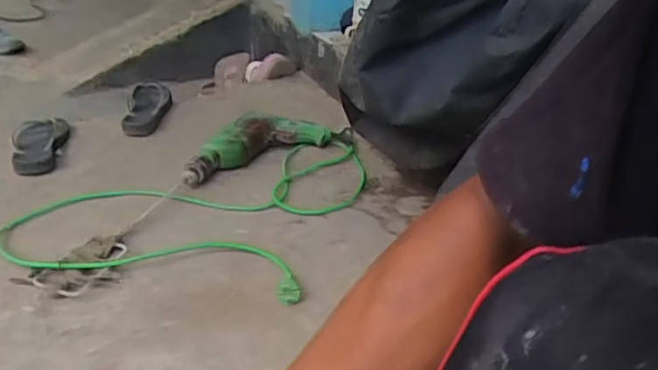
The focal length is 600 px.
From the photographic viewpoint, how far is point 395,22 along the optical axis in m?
0.748

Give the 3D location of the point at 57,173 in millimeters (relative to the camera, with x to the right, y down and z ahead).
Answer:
(-469, -20, 1076)

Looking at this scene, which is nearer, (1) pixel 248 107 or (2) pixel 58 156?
(2) pixel 58 156

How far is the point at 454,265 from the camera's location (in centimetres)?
34.6

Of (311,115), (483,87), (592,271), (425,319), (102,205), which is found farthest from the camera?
(311,115)

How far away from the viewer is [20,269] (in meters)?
0.831

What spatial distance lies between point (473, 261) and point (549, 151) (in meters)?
0.080

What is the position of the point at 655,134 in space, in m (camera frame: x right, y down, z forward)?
(0.145, -0.022, 0.259)

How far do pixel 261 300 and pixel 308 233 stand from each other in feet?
0.536

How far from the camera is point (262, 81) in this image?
4.674 feet

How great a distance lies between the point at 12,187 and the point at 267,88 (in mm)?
570

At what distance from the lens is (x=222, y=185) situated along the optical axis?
107.0 cm

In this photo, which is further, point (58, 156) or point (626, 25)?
point (58, 156)

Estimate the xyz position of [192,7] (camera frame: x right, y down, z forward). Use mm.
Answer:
(-382, -501, 1718)

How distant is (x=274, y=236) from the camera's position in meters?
0.928

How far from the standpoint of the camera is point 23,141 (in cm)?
112.1

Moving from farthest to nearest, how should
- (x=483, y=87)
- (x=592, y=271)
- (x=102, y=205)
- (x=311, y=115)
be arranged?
(x=311, y=115) → (x=102, y=205) → (x=483, y=87) → (x=592, y=271)

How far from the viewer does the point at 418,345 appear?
326mm

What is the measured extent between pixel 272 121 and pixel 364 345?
846 mm

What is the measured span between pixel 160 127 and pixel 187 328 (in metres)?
0.586

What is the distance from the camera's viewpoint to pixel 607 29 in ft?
0.919

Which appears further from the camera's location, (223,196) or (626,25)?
(223,196)

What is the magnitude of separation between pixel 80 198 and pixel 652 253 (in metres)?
0.958
